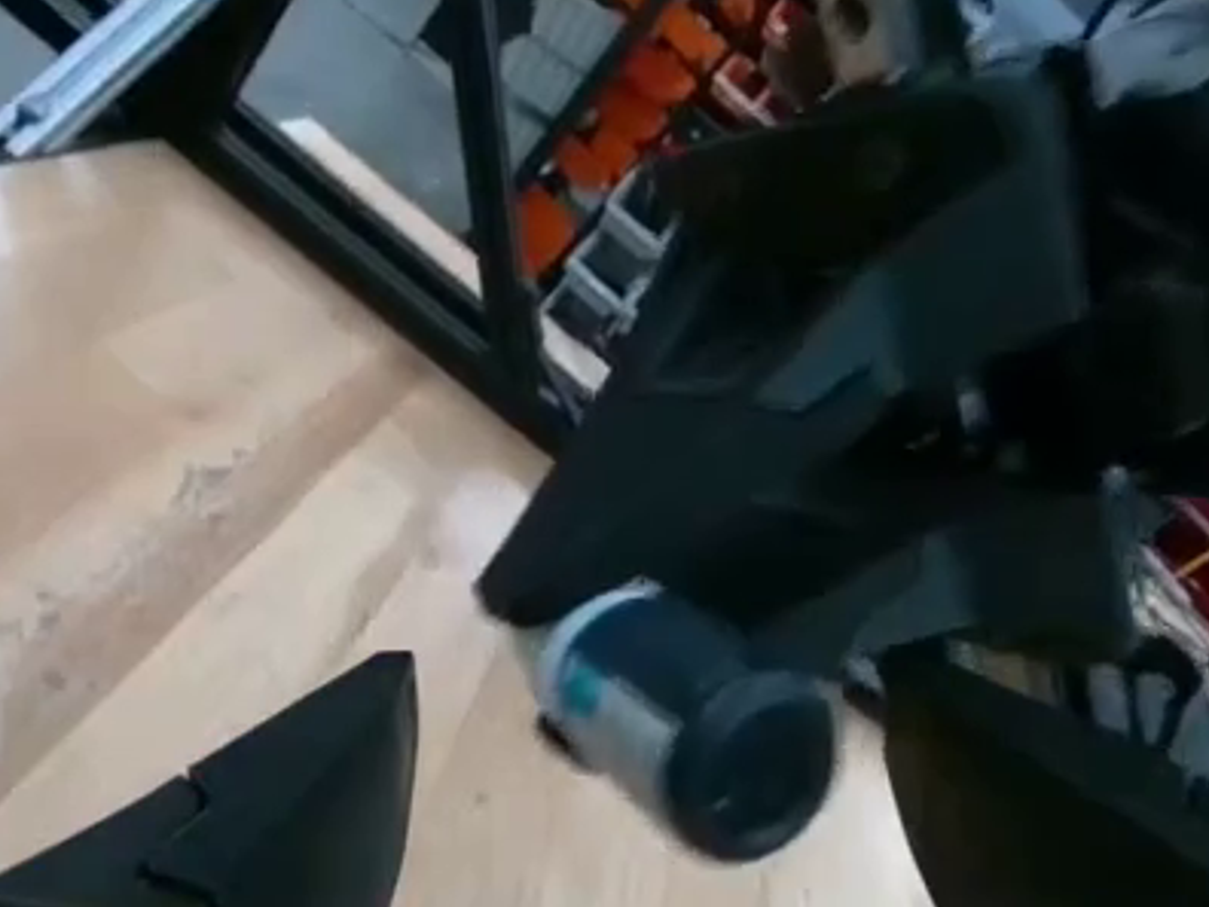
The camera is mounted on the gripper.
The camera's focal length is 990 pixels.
Input: The bottle @ <676, 716>: how long? A rough figure will do.
Output: 3 cm
Input: The bottle @ <676, 716>: how wide? A rough figure will do.
Output: 2 cm
